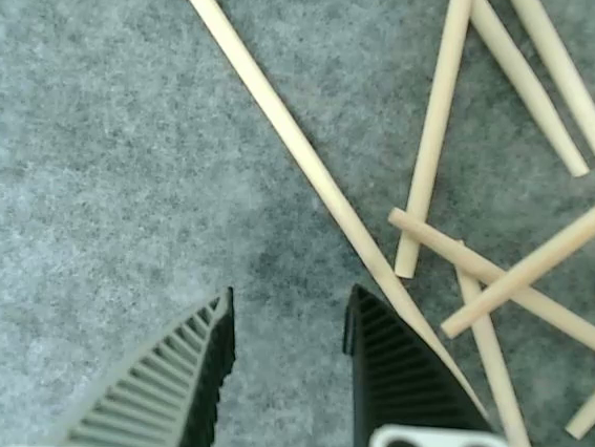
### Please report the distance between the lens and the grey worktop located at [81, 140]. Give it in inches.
5.4 in

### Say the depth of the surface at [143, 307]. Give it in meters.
0.142 m

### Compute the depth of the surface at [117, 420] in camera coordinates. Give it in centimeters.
8.2 cm

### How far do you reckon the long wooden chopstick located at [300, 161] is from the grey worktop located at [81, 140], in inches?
2.5 in

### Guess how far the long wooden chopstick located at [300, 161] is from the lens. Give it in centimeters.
13.4 cm

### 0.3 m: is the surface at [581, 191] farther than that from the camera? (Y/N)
N

